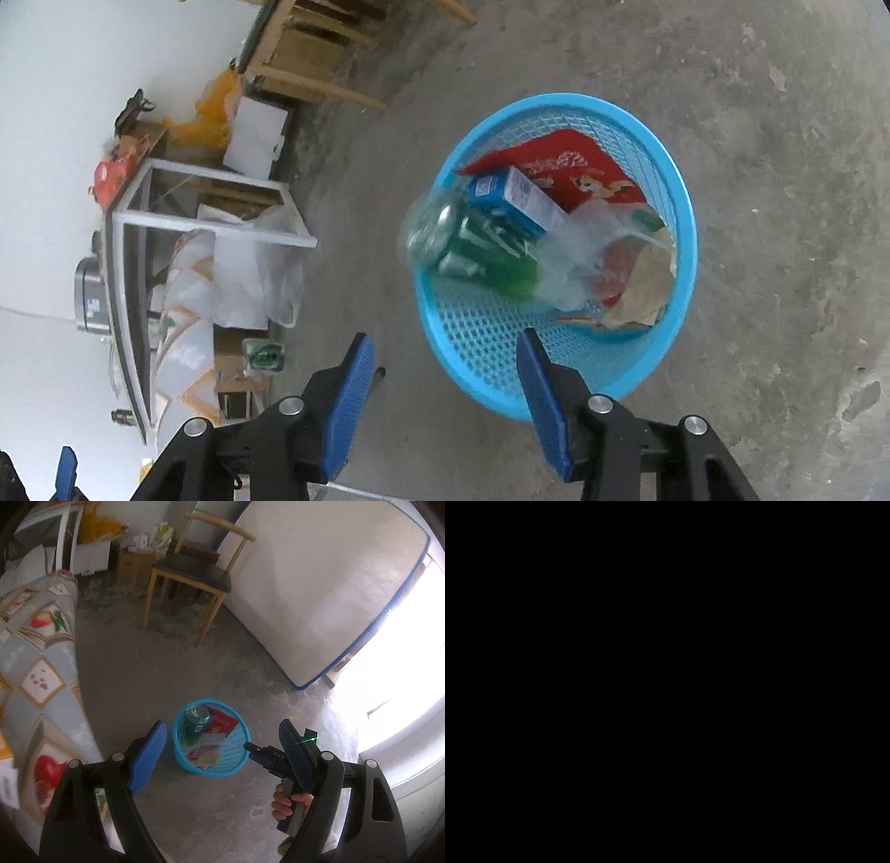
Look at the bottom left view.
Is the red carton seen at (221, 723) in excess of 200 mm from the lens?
Yes
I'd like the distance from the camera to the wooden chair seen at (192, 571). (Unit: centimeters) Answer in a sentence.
In camera coordinates, the wooden chair seen at (192, 571) has a depth of 70.5 cm.
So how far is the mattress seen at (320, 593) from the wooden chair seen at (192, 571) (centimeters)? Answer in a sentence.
The Euclidean distance from the mattress seen at (320, 593) to the wooden chair seen at (192, 571) measures 81.3 cm.
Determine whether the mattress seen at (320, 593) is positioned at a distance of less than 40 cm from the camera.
No
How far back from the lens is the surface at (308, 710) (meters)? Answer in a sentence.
From the lens, the surface at (308, 710) is about 1.129 m away.
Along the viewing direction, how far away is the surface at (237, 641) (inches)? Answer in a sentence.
From the lens, the surface at (237, 641) is about 48.1 in away.
